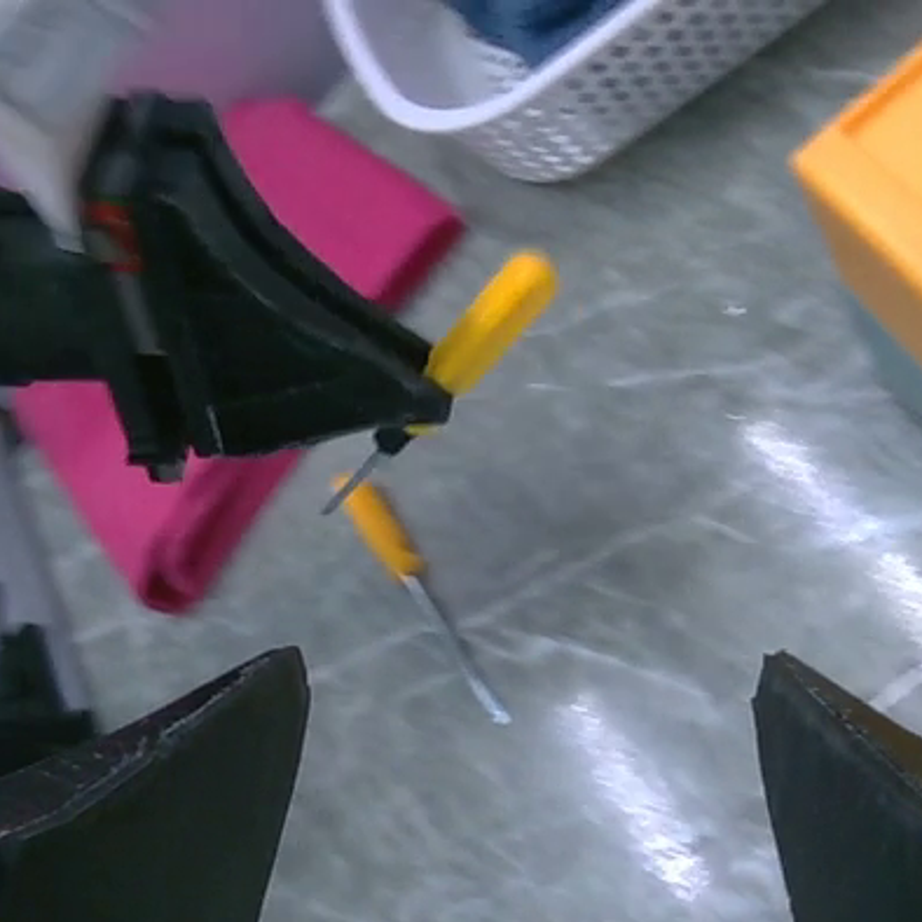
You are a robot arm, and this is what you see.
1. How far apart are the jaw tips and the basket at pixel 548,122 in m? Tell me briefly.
About 0.350 meters from the basket.
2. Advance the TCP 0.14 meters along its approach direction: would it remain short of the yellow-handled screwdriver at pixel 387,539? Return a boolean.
true
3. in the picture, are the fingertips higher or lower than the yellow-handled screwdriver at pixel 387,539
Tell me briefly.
In the picture, the fingertips appear lower than the yellow-handled screwdriver at pixel 387,539.
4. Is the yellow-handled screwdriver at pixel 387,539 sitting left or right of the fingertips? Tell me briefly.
I'm going with left.
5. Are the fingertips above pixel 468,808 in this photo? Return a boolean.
True.
